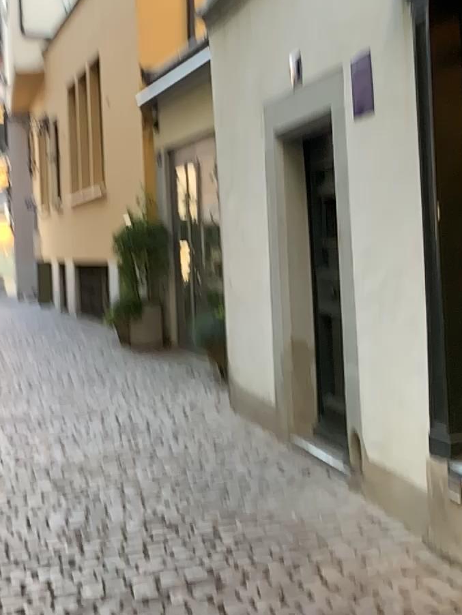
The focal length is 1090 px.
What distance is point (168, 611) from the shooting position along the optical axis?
374 centimetres

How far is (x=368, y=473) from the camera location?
16.4 feet

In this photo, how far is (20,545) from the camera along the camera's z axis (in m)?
4.64

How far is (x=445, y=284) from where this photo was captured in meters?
4.27

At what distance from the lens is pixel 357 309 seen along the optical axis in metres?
4.94

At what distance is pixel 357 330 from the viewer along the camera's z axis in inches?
195

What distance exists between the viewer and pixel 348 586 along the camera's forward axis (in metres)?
3.87

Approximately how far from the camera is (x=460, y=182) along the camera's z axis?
13.7ft
